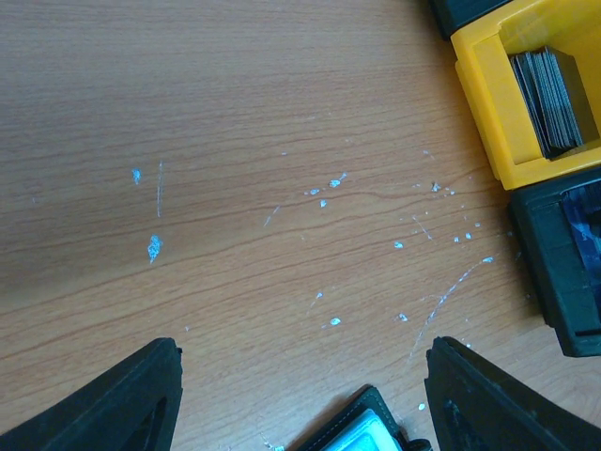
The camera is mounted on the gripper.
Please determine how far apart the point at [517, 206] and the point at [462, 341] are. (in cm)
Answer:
10.2 centimeters
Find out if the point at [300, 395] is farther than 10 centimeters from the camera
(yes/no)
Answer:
yes
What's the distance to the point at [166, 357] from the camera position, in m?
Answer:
0.092 meters
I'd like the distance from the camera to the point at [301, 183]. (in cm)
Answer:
22.5 centimeters
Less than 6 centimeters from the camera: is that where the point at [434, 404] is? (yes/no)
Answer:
no
